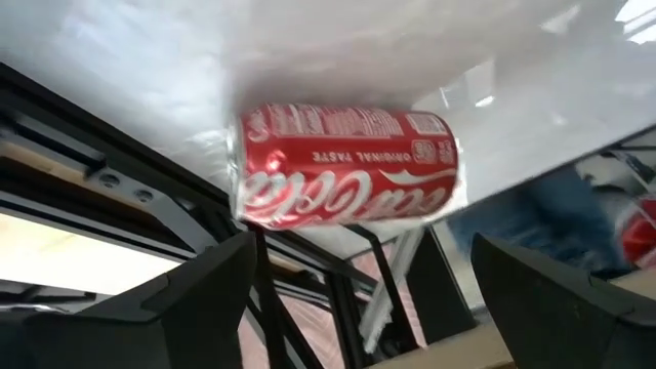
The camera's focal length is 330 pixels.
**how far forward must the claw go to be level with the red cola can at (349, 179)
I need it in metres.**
0.058 metres in the pointing direction.

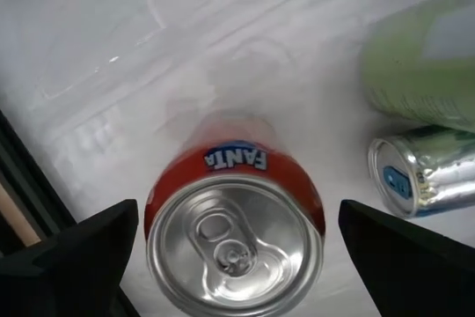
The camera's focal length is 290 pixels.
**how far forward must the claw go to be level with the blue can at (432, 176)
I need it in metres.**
0.047 metres in the pointing direction.

